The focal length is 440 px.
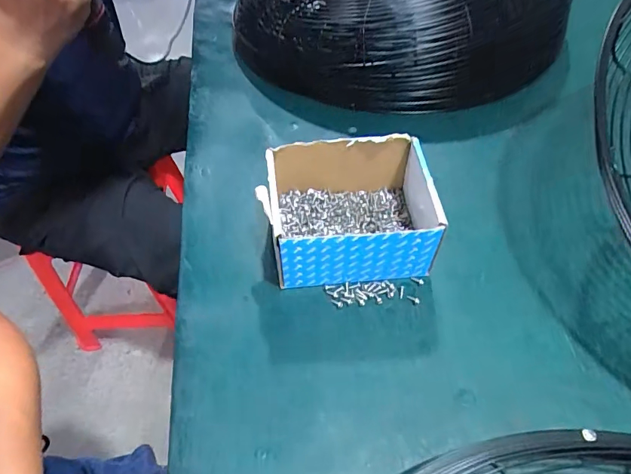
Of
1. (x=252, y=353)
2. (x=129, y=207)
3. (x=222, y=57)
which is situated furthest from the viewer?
(x=129, y=207)

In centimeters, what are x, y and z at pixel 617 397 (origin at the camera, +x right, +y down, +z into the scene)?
(21.2, 11.3, 33.1)

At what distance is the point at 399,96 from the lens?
0.523 m

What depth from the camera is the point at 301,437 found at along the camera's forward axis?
0.313m

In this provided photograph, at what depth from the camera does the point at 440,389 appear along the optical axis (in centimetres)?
33.4

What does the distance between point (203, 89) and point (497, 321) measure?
42.9 cm

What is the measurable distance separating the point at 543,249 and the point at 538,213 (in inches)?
1.72

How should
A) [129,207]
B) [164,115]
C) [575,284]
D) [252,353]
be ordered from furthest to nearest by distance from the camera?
[164,115], [129,207], [575,284], [252,353]

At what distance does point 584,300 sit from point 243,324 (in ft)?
0.912

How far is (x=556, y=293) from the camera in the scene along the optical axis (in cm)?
38.3

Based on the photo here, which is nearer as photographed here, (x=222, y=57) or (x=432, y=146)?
(x=432, y=146)

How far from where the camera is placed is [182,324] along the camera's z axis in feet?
1.196

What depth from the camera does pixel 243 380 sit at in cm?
33.1

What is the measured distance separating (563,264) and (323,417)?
0.247 m

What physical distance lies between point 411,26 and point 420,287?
0.286 m

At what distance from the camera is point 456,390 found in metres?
0.333

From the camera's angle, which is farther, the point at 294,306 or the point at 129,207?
the point at 129,207

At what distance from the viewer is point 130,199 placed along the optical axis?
0.706 metres

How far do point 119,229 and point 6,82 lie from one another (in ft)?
0.926

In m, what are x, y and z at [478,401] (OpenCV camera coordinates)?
(0.116, 0.118, 0.329)

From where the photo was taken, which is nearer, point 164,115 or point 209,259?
point 209,259

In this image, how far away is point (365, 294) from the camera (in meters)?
0.379

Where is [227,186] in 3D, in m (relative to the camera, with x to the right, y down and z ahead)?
(-0.092, -0.052, 0.455)
